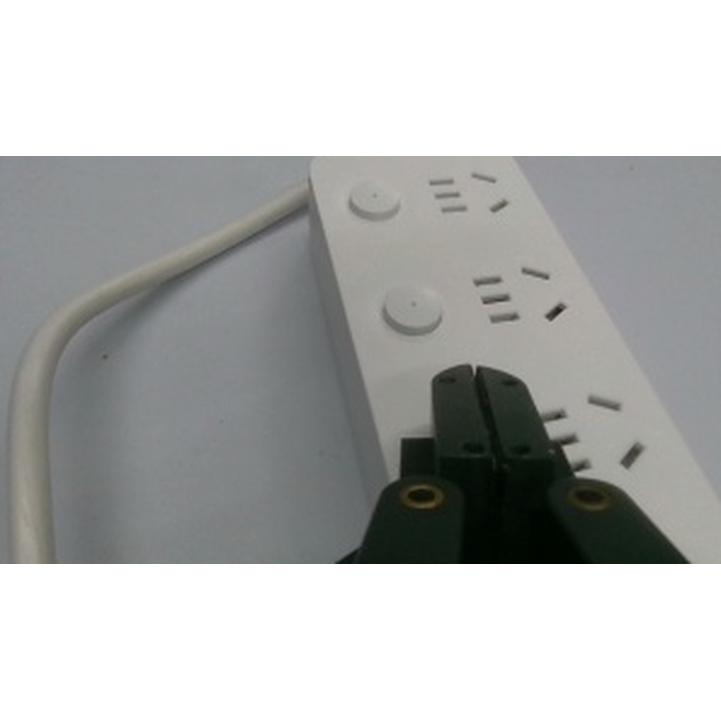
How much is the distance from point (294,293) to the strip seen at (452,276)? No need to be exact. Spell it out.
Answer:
six centimetres
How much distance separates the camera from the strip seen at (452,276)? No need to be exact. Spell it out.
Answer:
fourteen centimetres
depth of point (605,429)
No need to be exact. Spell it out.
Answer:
eleven centimetres
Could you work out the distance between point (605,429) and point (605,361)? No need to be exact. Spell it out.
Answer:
two centimetres
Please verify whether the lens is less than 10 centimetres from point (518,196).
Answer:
no
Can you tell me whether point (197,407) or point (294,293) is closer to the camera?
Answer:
point (197,407)
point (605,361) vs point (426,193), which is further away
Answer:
point (426,193)
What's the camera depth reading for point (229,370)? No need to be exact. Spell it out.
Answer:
sixteen centimetres
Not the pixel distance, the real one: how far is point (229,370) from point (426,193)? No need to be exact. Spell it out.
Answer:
eight centimetres
